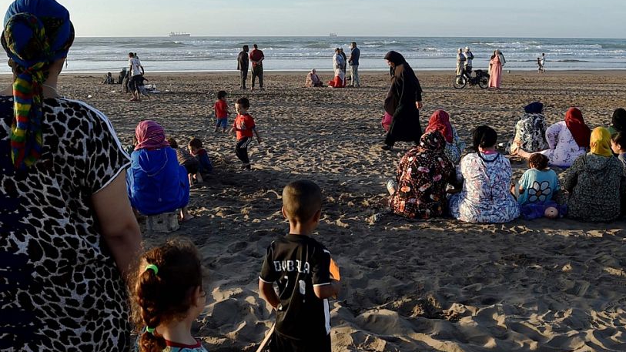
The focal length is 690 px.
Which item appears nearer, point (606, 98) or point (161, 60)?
point (606, 98)

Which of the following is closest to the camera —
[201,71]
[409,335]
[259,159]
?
[409,335]

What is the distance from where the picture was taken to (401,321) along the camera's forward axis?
4972 mm

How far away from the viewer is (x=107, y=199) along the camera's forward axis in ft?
6.59

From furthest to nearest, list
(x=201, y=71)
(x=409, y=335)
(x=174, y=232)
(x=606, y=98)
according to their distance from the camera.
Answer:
(x=201, y=71) > (x=606, y=98) > (x=174, y=232) > (x=409, y=335)

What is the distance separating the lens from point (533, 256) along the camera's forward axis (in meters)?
6.51

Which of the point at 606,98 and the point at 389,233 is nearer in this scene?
the point at 389,233

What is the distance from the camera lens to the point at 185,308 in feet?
7.26

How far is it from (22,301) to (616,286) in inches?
199

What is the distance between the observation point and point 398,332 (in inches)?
191

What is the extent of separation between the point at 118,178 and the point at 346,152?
32.2ft

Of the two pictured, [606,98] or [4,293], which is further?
[606,98]

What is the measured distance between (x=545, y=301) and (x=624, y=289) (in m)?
0.77

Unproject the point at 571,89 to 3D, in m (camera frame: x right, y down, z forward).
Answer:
(9.15, -3.04, 25.34)

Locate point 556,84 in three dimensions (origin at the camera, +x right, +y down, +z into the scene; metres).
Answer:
(9.40, -3.54, 27.66)

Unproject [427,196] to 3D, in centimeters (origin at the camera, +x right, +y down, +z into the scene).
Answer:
(126, 23, 776)

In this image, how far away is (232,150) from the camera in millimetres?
11903

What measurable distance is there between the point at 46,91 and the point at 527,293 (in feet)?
14.9

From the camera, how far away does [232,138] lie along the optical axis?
1331 cm

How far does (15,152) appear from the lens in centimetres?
186

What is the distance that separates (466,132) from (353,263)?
339 inches

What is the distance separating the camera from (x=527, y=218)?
783cm

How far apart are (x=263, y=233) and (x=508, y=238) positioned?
2468mm
